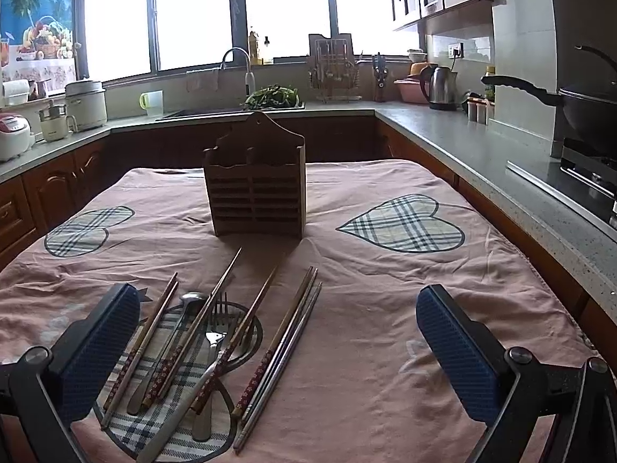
- Quick check: width of the wooden holder @ (256, 166)?
- 15.0 centimeters
- distance camera the spoon @ (193, 296)
- 36.3 centimeters
- Calculate the distance from the pink cloth @ (364, 427) to the wooden holder @ (256, 166).
- 36.1 centimeters
- I'd like to know which is nearer the camera: the pink cloth @ (364, 427) or the fork @ (217, 321).
- the pink cloth
